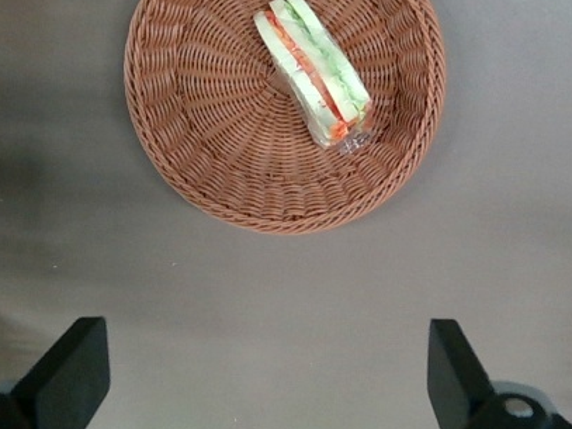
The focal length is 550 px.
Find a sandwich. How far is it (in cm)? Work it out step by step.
Pixel: (329, 89)
Edge pixels: (289, 81), (343, 53)
Apparent size = √((343 − 289)² + (81 − 53)²) = 61 px
True size ≈ 5.2 cm
Distance = focal length × true size / apparent size = 550 × 5.2 / 61 = 46.9 cm
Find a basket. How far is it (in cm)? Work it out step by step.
Pixel: (219, 127)
Edge pixels: (125, 72), (444, 72)
Apparent size = 444 − 125 = 319 px
True size ≈ 29.3 cm
Distance = focal length × true size / apparent size = 550 × 29.3 / 319 = 50.5 cm
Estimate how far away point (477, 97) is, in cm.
55.2
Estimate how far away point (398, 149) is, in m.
0.52
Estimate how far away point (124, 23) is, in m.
0.54
